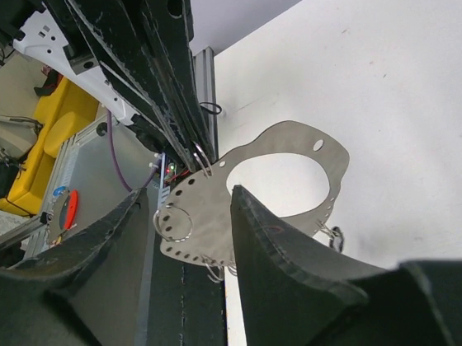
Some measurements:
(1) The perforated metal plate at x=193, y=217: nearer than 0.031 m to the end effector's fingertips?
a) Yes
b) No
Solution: b
